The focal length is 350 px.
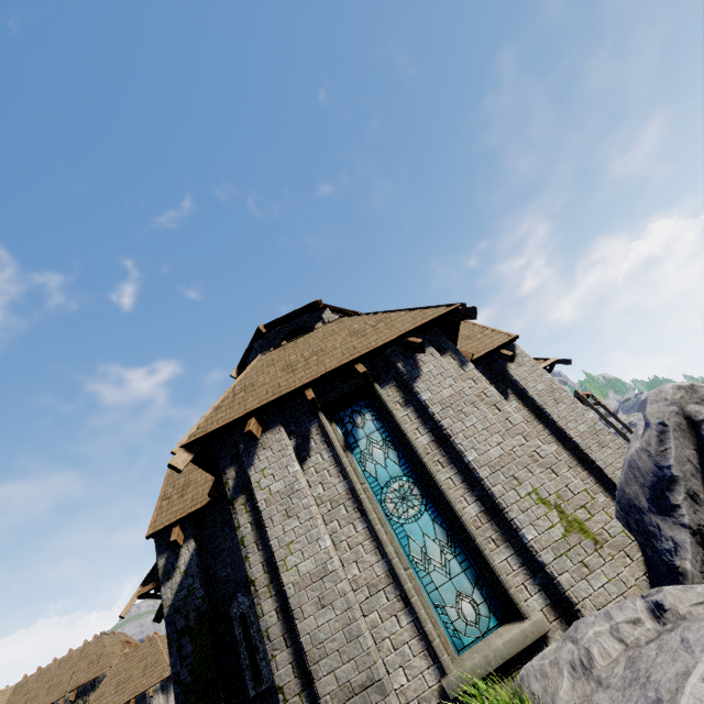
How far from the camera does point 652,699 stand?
3.02 m

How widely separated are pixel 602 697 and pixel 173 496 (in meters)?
10.5

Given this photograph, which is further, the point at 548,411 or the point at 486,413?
the point at 548,411

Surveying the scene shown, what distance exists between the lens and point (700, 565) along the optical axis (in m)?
5.03

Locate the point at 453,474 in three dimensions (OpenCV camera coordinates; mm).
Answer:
(1923, 2318, 6652)

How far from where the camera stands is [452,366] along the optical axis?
315 inches

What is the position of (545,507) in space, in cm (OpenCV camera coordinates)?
(325, 262, 593)

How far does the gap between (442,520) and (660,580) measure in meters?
3.14

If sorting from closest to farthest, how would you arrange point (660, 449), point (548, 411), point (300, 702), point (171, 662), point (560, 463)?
point (300, 702) → point (660, 449) → point (560, 463) → point (171, 662) → point (548, 411)

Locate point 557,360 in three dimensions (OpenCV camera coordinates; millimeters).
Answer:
(6456, 260, 11078)

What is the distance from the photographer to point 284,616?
575cm

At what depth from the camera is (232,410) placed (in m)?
7.99

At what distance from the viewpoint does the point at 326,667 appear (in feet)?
16.9

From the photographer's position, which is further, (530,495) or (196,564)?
(196,564)

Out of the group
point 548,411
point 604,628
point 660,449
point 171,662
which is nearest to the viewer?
point 604,628

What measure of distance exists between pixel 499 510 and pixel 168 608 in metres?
8.14

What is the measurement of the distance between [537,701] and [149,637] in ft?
115

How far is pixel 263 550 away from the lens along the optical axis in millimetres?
6363

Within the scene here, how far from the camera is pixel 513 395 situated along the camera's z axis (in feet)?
34.7

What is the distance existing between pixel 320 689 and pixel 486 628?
2.62 metres

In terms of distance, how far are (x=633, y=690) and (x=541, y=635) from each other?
188 cm

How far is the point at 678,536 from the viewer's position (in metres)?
5.18

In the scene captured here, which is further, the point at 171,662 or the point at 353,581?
the point at 171,662
